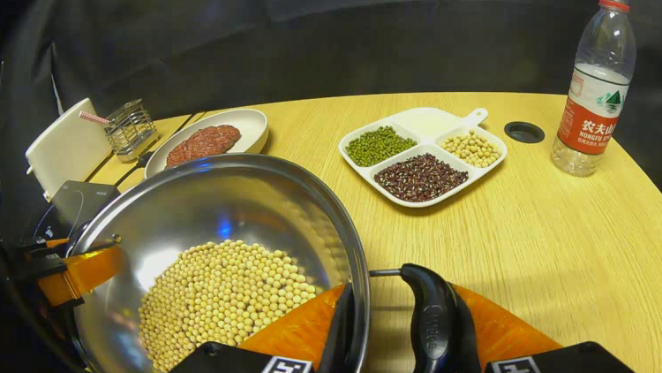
- Could you estimate how far the table at (x=583, y=261) is from the camera, in mm?
- 150 mm.
- Identify the one closer to the camera: pixel (x=505, y=152) or pixel (x=575, y=117).
- Pixel (x=575, y=117).
- what's the real distance pixel (x=473, y=276) to the table at (x=583, y=261)
[mm]
- 98 mm.
- Between pixel (x=430, y=178) and pixel (x=214, y=315), what's closest to the camera?
- Pixel (x=214, y=315).
- Taking 100 mm as the threshold, is pixel (x=473, y=276) beyond it from the camera? (Y/N)
- Y.
- Depth to pixel (x=586, y=232), please. [mm]
- 169 mm.
- What's the camera depth reading for pixel (x=388, y=213), in mm?
- 255 mm.
